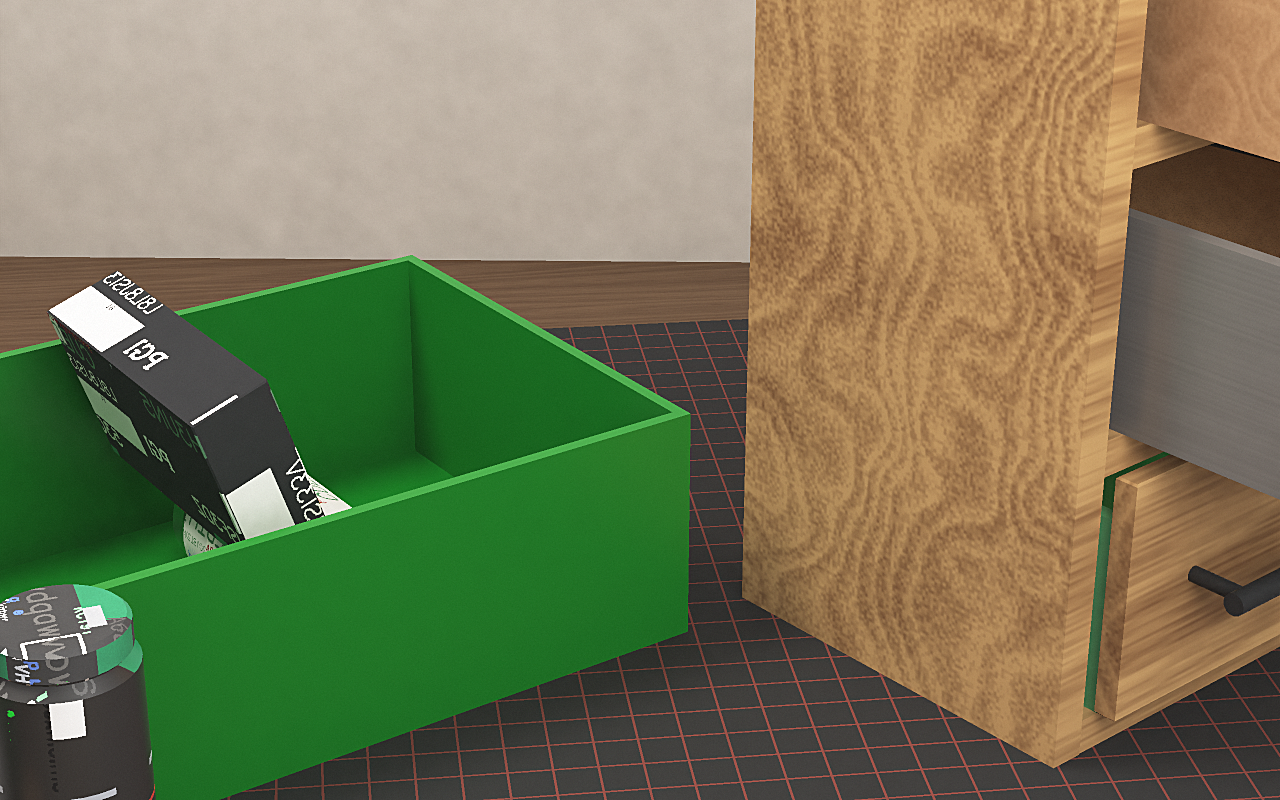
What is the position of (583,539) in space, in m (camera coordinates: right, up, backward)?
(-0.027, -0.066, -1.162)

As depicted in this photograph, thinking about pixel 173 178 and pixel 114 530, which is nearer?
pixel 114 530

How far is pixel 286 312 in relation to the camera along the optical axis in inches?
52.13

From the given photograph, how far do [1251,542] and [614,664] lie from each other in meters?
0.309

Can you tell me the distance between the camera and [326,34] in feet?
10.988

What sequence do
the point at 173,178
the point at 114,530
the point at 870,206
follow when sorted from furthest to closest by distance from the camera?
the point at 173,178 → the point at 114,530 → the point at 870,206

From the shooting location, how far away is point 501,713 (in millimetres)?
1154

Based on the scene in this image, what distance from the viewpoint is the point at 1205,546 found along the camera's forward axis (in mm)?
1115

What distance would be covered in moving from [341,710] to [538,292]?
2.279 m

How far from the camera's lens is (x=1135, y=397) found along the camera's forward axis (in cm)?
105.3

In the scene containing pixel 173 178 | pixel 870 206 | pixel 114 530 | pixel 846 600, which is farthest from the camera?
pixel 173 178

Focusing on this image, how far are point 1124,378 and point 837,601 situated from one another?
212 mm

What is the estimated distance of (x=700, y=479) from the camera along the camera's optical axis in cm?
138.2

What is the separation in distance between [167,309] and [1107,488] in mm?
511

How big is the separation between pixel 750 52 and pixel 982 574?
2306 mm

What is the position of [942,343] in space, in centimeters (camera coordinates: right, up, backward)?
(13.5, 2.5, -109.4)

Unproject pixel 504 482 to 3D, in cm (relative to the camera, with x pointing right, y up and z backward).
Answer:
(-6.2, -3.8, -112.1)

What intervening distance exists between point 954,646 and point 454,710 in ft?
0.775

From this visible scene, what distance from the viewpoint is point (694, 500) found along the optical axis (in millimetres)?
1358

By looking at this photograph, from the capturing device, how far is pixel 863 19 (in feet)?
3.537

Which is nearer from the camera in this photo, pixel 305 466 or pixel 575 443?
pixel 575 443

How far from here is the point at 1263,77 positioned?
0.958 m
